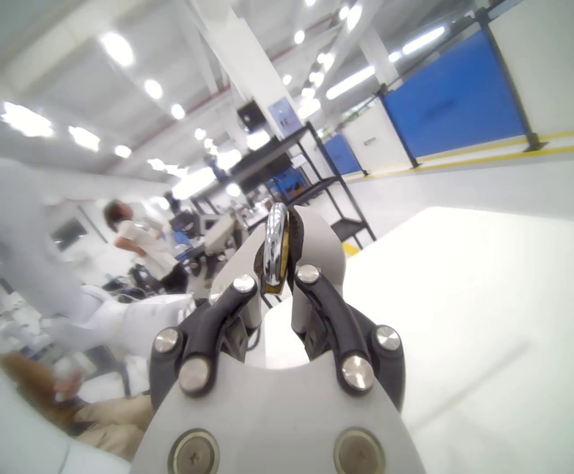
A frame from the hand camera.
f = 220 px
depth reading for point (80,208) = 4.25 m
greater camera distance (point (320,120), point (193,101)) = point (320,120)
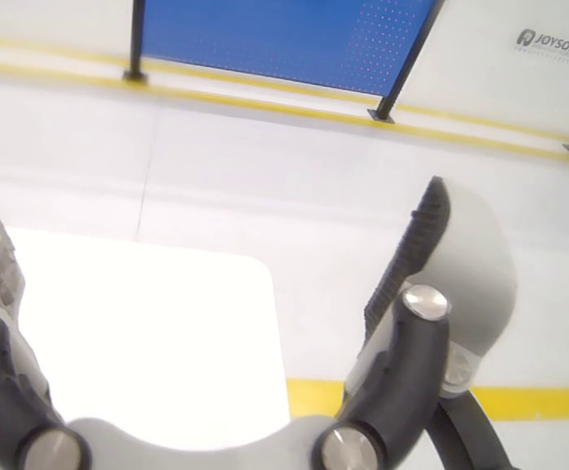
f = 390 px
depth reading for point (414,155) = 2.05 m
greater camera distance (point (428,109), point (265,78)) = point (428,109)
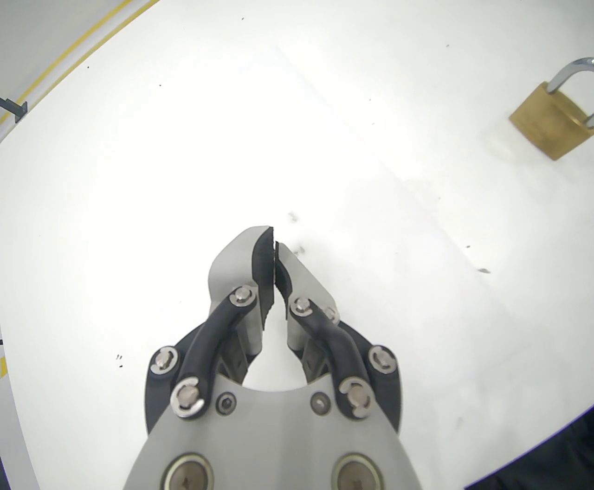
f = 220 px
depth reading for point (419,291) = 0.14 m
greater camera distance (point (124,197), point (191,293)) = point (124,197)
